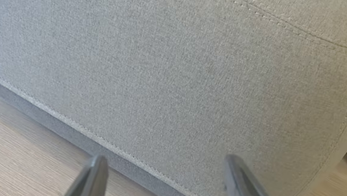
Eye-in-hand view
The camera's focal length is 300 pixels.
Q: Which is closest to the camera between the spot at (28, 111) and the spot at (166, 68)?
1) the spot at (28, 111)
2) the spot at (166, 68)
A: 2)
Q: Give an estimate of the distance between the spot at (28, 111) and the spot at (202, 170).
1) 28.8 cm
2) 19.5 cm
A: 1)
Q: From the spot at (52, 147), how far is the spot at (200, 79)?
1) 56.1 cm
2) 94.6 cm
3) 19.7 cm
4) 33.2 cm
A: 4)
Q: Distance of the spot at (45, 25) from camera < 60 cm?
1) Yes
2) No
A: 1)
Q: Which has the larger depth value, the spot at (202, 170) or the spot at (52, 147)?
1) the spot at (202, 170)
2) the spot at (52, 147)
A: 2)
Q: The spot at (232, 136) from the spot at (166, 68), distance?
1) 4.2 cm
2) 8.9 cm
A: 2)
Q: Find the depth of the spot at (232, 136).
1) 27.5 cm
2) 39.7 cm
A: 1)
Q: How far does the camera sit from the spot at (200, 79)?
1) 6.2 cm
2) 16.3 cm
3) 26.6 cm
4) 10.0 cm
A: 3)
